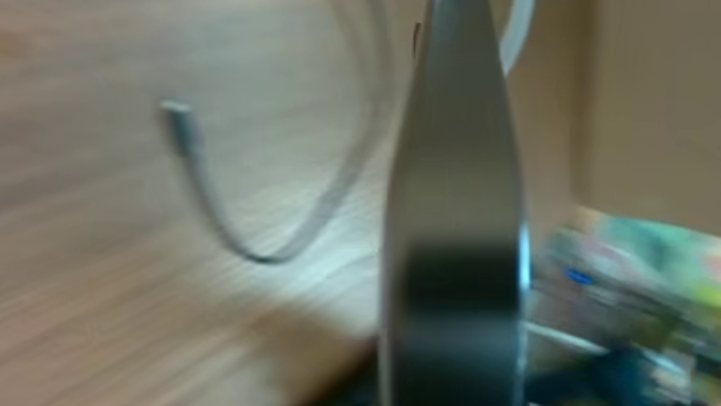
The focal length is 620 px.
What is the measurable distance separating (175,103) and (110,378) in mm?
182

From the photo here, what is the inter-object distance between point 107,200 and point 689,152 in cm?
77.4

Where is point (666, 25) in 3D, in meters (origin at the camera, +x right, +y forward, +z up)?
(0.425, 0.799, 0.247)

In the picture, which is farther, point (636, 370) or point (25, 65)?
point (636, 370)

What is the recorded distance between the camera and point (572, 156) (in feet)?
2.95

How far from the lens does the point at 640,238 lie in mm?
2400

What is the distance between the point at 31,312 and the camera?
1.229 ft

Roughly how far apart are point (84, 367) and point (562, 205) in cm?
70.8

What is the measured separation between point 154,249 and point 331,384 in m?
0.25

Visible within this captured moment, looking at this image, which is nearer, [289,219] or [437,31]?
[437,31]

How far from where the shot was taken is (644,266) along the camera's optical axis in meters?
2.42

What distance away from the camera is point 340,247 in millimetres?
558

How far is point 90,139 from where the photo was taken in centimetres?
37.5

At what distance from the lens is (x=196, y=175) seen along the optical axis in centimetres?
43.2

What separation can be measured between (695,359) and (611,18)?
1830 mm

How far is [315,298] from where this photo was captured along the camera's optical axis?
0.55 metres

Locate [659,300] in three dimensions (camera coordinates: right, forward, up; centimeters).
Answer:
(121.9, 236.7, -40.0)

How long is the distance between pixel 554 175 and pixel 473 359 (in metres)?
0.87

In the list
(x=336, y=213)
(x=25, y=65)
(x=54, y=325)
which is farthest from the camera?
(x=336, y=213)

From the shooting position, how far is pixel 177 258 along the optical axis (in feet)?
1.43

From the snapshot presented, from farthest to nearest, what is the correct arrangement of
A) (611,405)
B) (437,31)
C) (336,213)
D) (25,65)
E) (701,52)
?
(611,405), (701,52), (336,213), (25,65), (437,31)

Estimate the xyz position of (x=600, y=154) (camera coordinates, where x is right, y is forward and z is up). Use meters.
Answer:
(0.378, 0.927, 0.076)

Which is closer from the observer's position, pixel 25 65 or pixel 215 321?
pixel 25 65
